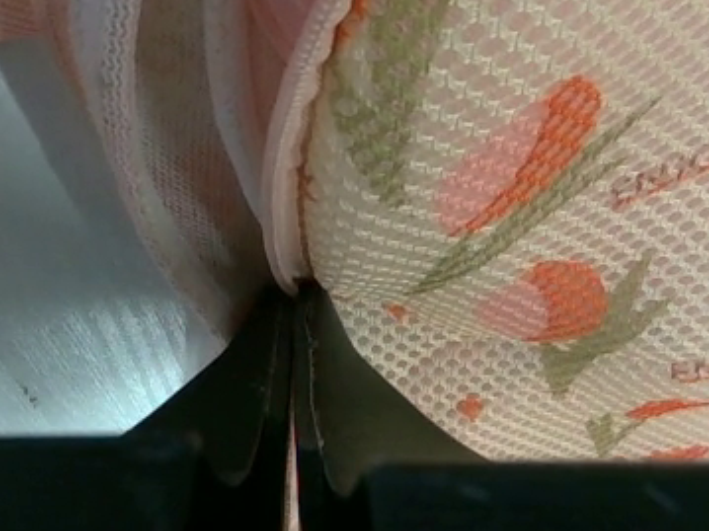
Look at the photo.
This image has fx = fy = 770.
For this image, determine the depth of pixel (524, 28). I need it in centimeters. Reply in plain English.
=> About 10.5cm from the camera.
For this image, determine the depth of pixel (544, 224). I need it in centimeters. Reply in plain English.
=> About 12.8cm from the camera.
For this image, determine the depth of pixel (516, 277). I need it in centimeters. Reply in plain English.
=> About 13.4cm from the camera.
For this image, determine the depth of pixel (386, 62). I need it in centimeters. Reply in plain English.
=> About 10.2cm from the camera.
